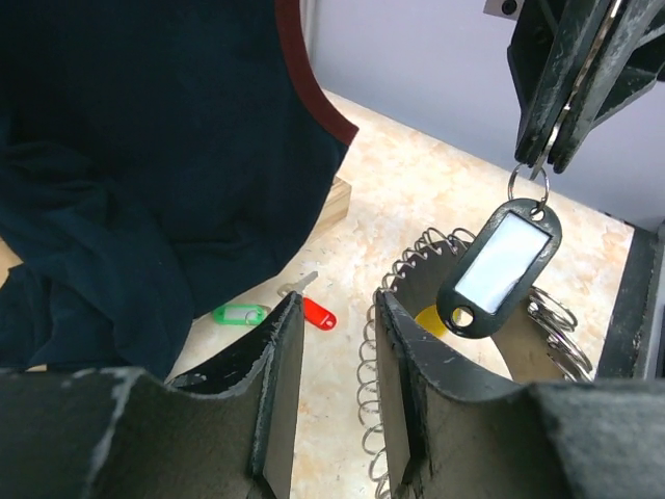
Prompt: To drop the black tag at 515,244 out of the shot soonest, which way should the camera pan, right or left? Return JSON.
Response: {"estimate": "left"}

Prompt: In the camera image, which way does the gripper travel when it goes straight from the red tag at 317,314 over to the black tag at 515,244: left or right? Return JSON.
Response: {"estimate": "right"}

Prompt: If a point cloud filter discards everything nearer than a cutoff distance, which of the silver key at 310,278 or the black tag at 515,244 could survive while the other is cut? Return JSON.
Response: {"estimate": "the silver key"}

